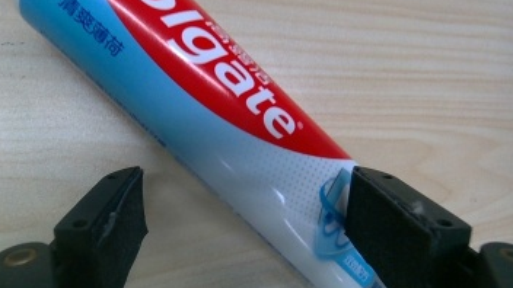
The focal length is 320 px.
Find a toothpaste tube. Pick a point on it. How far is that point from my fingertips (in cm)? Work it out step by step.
Where the fingertips would meet: pixel (242, 188), depth ≈ 11.4 cm
Toothpaste tube: pixel (142, 40), depth ≈ 7.5 cm
Ahead = object depth − fingertip depth = 7.5 − 11.4 = -3.9 cm
Right of the fingertips ≈ -2.7 cm
Down from the fingertips ≈ -3.8 cm
Distance = √(ahead² + right² + down²) = √((-3.9)² + (-2.7)² + (-3.8)²) = 6.1 cm
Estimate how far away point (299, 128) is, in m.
0.093
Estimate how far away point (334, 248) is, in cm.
9.5
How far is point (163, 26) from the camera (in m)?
0.075
